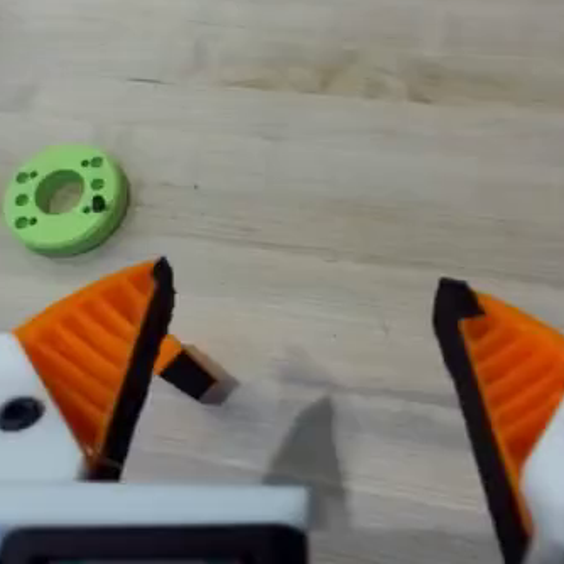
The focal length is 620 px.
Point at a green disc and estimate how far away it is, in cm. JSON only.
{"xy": [65, 198], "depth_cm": 47.2}
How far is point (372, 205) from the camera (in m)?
0.441
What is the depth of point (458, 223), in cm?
42.8
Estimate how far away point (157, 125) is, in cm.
49.0
